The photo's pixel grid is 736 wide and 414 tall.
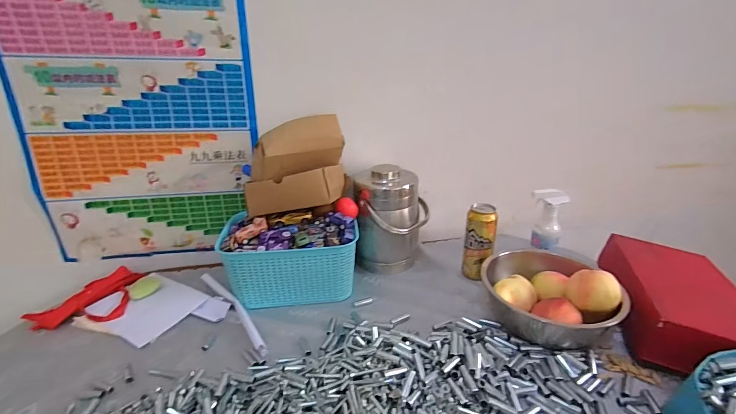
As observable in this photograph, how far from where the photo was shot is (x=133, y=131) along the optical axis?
0.763m

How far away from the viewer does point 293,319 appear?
0.693 m

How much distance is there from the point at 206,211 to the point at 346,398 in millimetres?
559

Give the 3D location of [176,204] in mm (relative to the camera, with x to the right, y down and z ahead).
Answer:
(-446, -6, 830)

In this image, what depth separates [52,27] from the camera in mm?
671

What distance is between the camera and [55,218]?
0.781 metres

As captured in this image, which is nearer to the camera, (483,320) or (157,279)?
(483,320)

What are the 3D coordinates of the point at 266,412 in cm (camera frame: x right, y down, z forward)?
(-13.9, 28.1, 48.8)

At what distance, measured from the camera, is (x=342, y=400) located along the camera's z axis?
0.509 m

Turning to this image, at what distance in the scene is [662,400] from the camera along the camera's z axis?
51.8 centimetres

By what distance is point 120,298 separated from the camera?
74.8cm

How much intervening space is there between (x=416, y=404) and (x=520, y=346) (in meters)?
0.209

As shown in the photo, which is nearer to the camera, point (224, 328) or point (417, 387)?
point (417, 387)

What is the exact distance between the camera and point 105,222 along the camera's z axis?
0.812m

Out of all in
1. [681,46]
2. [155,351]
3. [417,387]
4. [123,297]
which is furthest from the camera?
[681,46]

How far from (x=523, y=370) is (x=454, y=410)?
0.430 ft

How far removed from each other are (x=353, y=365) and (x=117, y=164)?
2.161 ft

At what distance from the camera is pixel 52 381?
0.564 m

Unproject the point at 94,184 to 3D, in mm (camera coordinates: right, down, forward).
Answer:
(-597, -50, 780)

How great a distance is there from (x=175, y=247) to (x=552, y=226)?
0.902m

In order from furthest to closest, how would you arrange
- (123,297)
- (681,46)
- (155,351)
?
(681,46), (123,297), (155,351)

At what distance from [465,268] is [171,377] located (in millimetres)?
605

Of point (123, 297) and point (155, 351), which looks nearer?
point (155, 351)
